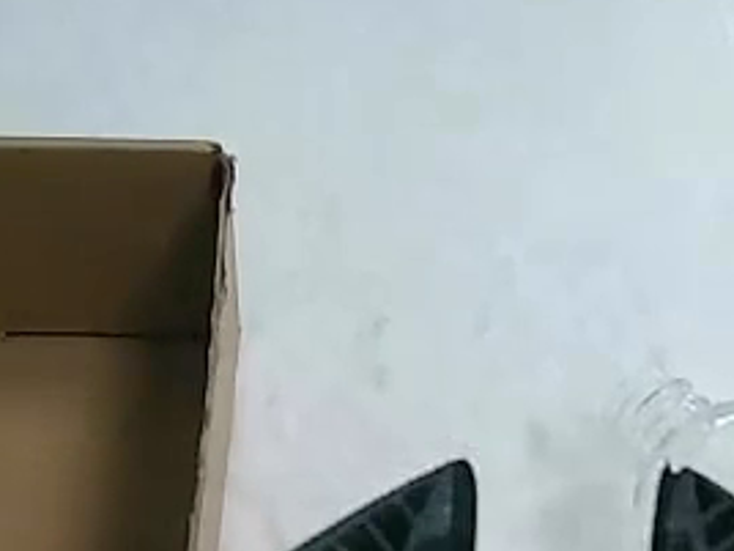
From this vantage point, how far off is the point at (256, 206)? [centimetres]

Looks like 32.1 cm.

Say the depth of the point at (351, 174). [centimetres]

The camera is 32.9 cm from the point at (351, 174).

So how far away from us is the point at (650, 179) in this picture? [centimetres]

Close to 32.6 cm.

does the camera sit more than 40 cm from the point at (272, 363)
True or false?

false

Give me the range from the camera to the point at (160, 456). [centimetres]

That's 26.3 cm.

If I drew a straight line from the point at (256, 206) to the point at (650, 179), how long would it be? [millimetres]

Just about 104 mm.

